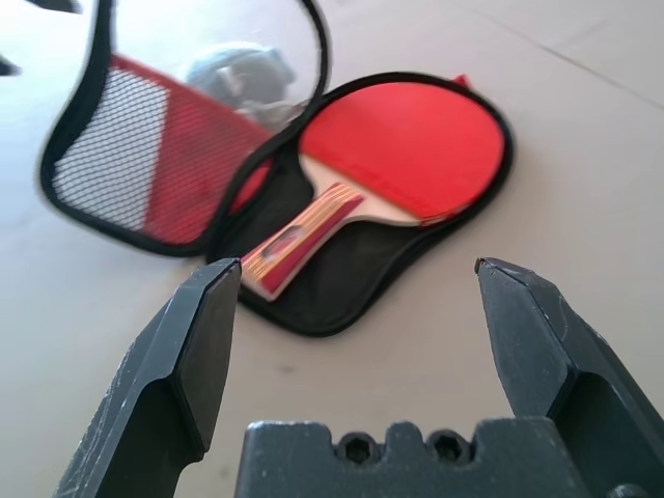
how far away is point (581, 55) from the camera in this shot
Roughly is fine.
around 43 cm
In the actual world, point (604, 301) is how far from point (581, 55)? Roughly is fine.
around 31 cm
For this image, determine the depth of point (604, 301). Roughly is fine.
around 25 cm
Range to point (533, 473)? Roughly is fine.
around 6 cm
Point (497, 232) and point (150, 381): which is further from the camera?
point (497, 232)
